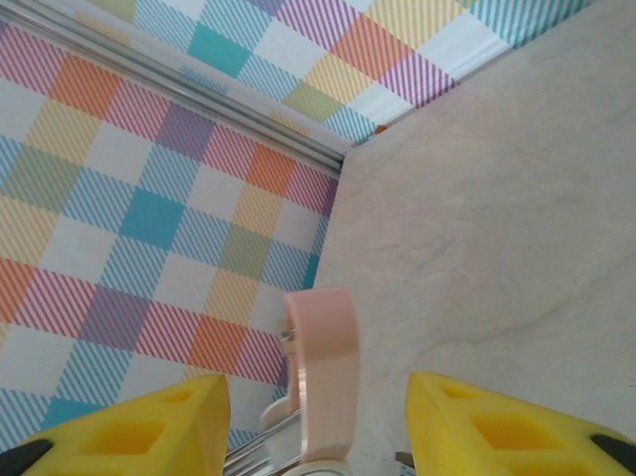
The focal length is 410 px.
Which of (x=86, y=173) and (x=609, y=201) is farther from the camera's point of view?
(x=86, y=173)

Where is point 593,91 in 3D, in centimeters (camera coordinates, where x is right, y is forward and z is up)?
(25.4, 38.4, 13.5)

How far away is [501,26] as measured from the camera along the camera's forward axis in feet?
1.594

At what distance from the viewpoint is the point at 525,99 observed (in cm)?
45.5

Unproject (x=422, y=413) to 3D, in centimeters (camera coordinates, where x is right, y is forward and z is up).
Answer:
(2.0, 7.9, -3.4)

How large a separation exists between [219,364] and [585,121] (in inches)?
24.86

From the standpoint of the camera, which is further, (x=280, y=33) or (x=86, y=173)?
(x=86, y=173)

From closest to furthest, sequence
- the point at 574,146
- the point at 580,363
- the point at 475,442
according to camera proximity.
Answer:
1. the point at 475,442
2. the point at 580,363
3. the point at 574,146

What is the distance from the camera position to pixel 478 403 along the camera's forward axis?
7.4 centimetres

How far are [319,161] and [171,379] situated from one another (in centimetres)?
50.0

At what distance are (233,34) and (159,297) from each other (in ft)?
1.430

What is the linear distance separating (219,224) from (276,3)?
38.0 cm

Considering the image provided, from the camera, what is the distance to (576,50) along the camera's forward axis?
417 mm

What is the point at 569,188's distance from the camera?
0.370 m

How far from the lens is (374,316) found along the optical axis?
55.5 cm

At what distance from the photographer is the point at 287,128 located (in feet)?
2.678

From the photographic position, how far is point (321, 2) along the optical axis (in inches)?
20.51

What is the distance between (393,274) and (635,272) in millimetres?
284

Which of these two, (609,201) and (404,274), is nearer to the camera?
(609,201)

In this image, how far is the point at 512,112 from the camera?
0.464 meters

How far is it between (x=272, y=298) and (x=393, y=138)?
364 millimetres

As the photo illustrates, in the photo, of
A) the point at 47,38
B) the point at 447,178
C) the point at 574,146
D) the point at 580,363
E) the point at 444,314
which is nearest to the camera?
the point at 580,363

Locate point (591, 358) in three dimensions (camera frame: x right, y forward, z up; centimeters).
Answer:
(20.2, 30.6, -8.9)
